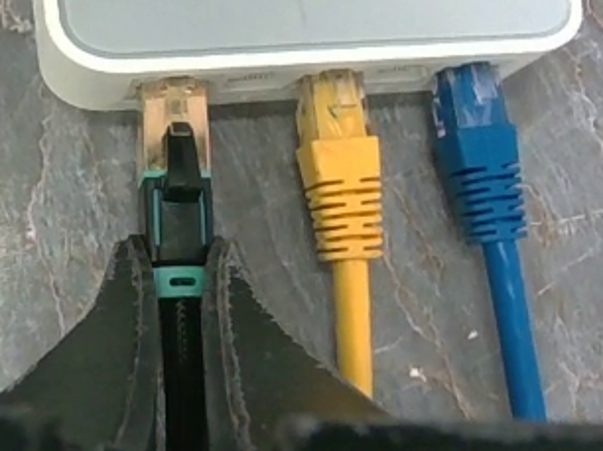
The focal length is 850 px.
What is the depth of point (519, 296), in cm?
16.2
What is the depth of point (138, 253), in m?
0.14
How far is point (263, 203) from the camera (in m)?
0.16
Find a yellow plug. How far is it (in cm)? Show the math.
Location: (335, 142)
Endpoints: (315, 235), (380, 231)
Apparent size = sqrt((380 - 315)^2 + (235 - 231)^2) = 65 px
Actual size: about 1.2 cm
Distance = focal length * actual size / apparent size = 850 * 1.2 / 65 = 15.7 cm
